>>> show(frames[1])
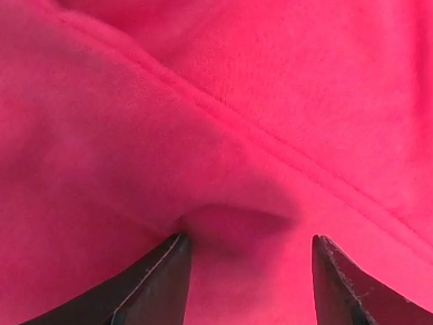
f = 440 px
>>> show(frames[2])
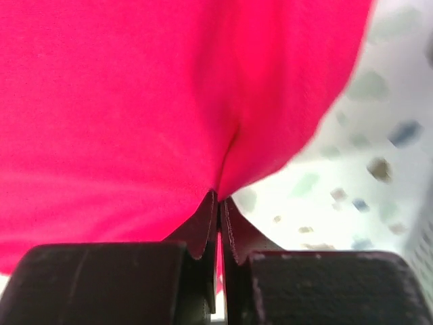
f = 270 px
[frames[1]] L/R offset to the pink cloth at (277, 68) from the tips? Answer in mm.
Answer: right 10 millimetres
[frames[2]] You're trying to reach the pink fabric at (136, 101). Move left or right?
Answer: left
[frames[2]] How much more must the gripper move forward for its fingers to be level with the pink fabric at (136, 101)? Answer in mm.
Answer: 28 millimetres
